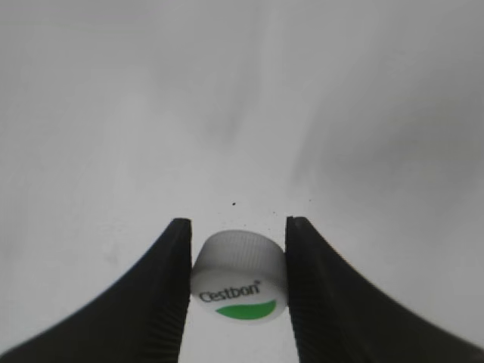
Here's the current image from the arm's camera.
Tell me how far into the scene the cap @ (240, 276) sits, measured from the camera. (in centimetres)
It's about 10.2 cm away.

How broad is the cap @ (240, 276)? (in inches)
My estimate is 1.1 in.

